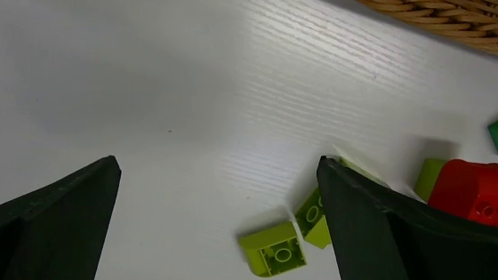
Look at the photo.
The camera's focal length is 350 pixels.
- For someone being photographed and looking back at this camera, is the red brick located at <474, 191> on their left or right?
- left
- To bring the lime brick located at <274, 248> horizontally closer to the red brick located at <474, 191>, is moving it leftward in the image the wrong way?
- yes
